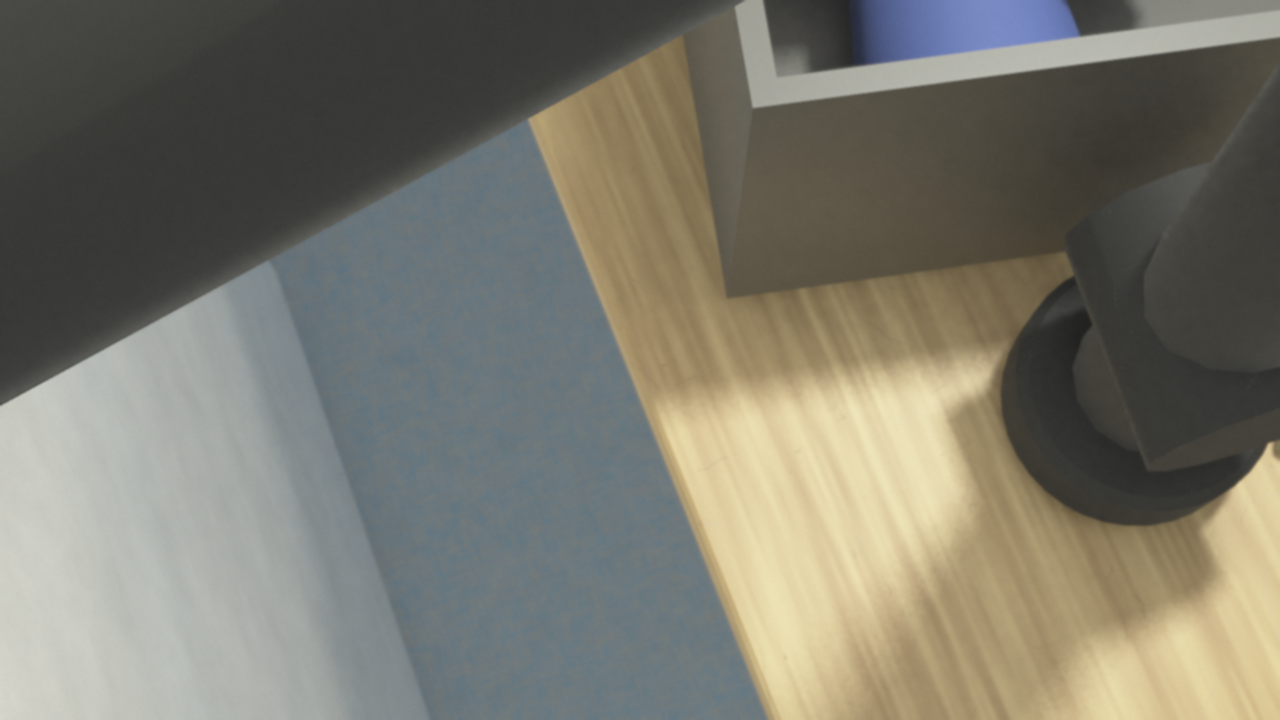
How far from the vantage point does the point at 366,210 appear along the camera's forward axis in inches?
64.77

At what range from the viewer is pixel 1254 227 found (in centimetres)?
41.2

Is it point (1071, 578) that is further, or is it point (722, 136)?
point (1071, 578)

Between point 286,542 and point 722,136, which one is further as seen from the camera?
point 286,542

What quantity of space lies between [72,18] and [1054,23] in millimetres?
473

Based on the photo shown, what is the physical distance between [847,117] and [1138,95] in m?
0.091

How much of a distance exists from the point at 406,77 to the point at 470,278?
1.464 m

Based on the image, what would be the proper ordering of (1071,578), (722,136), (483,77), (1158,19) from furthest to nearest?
1. (1158,19)
2. (1071,578)
3. (722,136)
4. (483,77)

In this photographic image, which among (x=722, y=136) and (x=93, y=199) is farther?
(x=722, y=136)

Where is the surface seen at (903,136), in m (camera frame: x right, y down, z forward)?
(0.080, -0.068, 0.519)

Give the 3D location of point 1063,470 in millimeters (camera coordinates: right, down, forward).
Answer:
(147, 38, 594)

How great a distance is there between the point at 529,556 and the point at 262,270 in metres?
0.350

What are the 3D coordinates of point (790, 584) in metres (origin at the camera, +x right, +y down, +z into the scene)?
(0.054, 0.081, 0.617)

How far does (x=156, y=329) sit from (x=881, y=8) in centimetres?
42.2

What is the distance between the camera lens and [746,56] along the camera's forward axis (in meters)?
0.488

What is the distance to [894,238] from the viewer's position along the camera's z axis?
0.608 m

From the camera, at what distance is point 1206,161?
0.578m

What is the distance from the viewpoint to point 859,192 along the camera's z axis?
0.559 m

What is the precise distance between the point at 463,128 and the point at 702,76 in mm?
449

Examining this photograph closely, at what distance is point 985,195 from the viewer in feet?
1.900

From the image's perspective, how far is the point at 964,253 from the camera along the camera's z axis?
63.5 cm

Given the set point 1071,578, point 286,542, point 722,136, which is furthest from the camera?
point 286,542

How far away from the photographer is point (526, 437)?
62.22 inches
